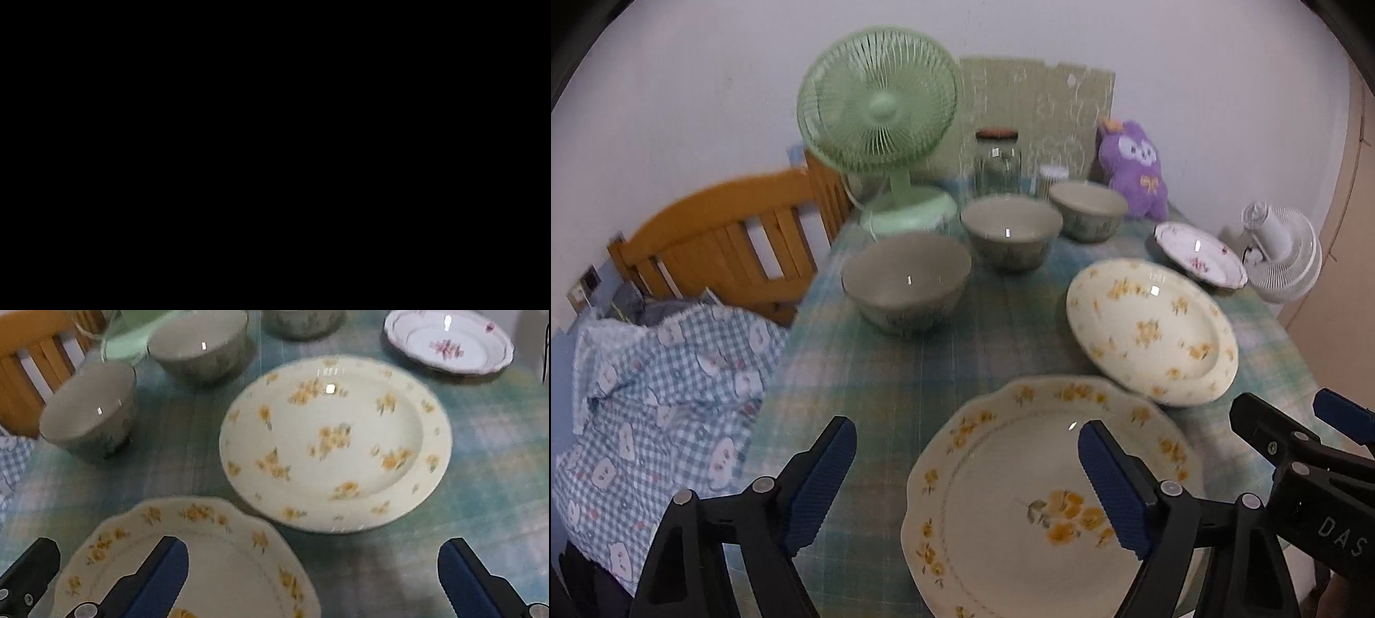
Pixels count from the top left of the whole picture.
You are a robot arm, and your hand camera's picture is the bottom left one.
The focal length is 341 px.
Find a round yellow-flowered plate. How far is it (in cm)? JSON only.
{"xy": [337, 442], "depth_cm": 32.0}
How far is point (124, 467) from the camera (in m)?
0.327
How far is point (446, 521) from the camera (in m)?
0.263
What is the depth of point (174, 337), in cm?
39.3
